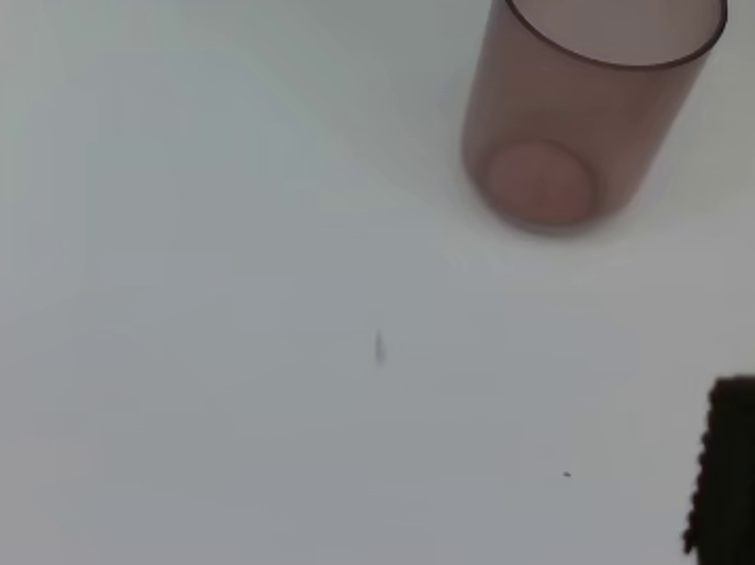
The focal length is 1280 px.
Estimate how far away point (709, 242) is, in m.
0.448
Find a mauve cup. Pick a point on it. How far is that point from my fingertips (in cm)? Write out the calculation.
Where the fingertips would meet: pixel (279, 426), depth ~ 12.4 cm
Mauve cup: pixel (605, 22), depth ~ 42.4 cm
Forward = object depth - fingertip depth = 42.4 - 12.4 = 30.0 cm
Right of the fingertips ~ 11.6 cm
Down from the fingertips ~ -6.0 cm
Distance = sqrt(forward**2 + right**2 + down**2) = sqrt(30.0**2 + 11.6**2 + (-6.0)**2) = 32.7 cm
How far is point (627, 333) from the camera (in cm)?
42.2
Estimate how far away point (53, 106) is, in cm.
47.2
